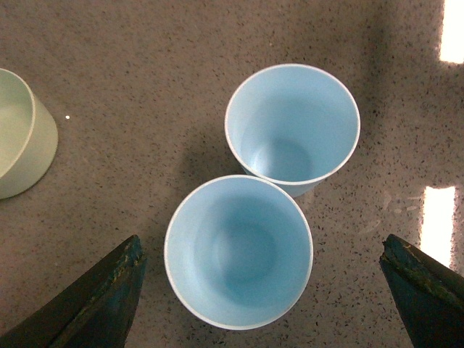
the blue cups at pixel (239, 250) to the table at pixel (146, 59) dist ... 208 millimeters
the blue cups measured width ... 73 millimeters
the blue cups depth value ... 225 millimeters
